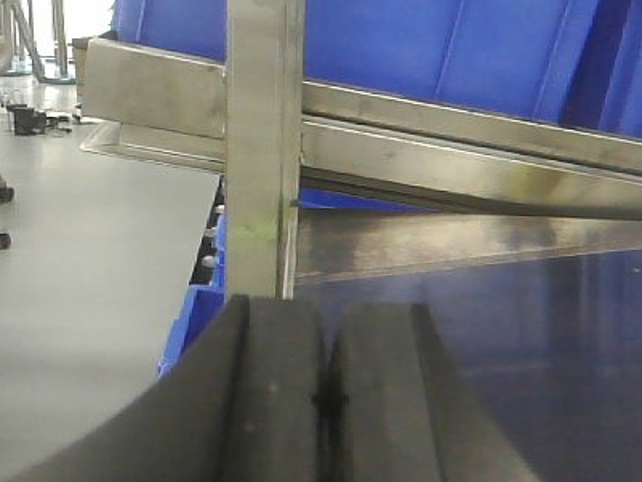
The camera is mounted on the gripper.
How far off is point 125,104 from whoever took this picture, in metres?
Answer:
0.686 metres
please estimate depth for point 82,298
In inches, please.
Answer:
86.1 inches
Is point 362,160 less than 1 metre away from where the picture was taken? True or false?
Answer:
true
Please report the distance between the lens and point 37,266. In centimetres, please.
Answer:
236.3 centimetres
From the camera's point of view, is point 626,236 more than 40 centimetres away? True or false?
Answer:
true
